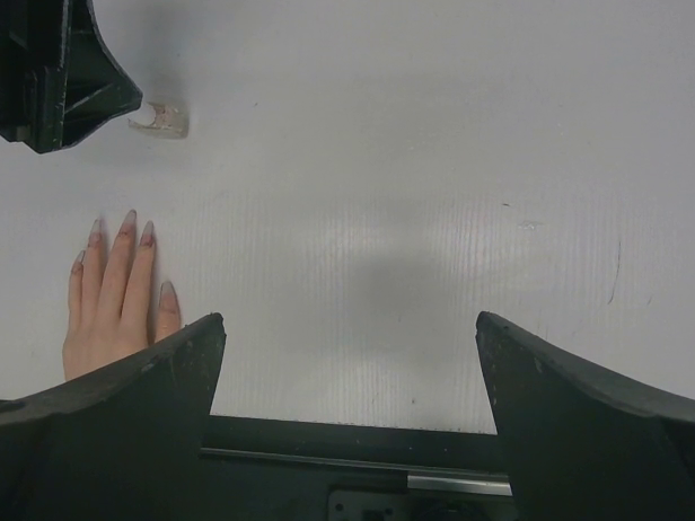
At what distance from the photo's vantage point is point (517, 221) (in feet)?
1.094

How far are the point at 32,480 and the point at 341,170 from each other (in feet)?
1.009

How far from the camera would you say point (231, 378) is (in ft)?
1.204

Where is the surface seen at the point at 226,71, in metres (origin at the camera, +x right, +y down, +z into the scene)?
(-0.098, -0.153, 0.359)

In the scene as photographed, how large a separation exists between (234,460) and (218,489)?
0.029 m

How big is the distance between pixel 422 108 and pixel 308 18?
0.379ft

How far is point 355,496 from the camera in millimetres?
357

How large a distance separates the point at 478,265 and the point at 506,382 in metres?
0.229

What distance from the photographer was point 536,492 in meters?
0.098

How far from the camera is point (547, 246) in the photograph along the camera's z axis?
0.331 metres

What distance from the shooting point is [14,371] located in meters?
0.394

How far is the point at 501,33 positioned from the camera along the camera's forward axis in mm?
331

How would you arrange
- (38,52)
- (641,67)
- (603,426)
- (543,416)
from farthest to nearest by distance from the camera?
1. (641,67)
2. (38,52)
3. (543,416)
4. (603,426)

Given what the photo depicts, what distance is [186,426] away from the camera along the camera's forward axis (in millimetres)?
116

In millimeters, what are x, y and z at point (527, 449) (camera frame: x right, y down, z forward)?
(43, 45, 103)

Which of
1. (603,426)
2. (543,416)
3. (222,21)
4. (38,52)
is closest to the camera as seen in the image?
(603,426)

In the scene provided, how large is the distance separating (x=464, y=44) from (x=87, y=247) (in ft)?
1.125

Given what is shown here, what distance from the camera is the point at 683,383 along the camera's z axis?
1.051ft

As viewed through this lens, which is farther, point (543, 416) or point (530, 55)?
point (530, 55)

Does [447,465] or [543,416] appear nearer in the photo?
[543,416]

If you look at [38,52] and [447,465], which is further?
[447,465]

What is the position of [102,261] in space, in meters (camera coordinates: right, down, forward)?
(-0.205, 0.001, 0.368)

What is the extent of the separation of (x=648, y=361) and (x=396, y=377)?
7.46 inches
